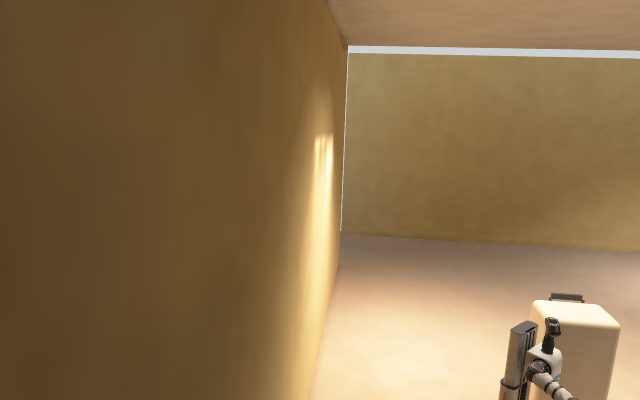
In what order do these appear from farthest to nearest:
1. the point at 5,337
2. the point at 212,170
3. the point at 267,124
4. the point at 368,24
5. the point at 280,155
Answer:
the point at 368,24
the point at 280,155
the point at 267,124
the point at 212,170
the point at 5,337

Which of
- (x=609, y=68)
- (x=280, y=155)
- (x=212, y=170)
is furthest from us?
(x=609, y=68)

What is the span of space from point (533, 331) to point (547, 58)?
6.441m

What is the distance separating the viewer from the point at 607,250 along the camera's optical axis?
8311 mm

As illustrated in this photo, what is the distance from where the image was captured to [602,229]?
824.0 centimetres

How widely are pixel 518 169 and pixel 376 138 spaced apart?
2.633 metres

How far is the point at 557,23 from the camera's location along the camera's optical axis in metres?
4.336

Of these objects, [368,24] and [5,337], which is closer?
[5,337]

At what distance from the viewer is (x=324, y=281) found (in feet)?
16.191

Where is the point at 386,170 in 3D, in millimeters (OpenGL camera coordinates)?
(1252, 555, -8477)

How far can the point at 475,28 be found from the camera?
15.663 feet

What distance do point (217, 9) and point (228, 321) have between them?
960 mm

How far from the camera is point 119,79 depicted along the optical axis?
78.0 cm

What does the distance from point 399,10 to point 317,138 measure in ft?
4.625

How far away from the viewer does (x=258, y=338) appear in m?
1.938

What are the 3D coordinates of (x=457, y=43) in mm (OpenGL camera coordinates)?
(1843, 2098, -6036)

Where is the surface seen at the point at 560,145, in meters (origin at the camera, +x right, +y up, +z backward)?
(4.280, 0.970, -8.014)

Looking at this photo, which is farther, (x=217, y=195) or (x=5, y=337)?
(x=217, y=195)

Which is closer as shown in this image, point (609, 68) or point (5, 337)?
point (5, 337)

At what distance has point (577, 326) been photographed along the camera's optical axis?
11.241 feet

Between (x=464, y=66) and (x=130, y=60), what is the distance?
26.089ft

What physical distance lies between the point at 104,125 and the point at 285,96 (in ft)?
5.074

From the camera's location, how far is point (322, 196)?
4.234m
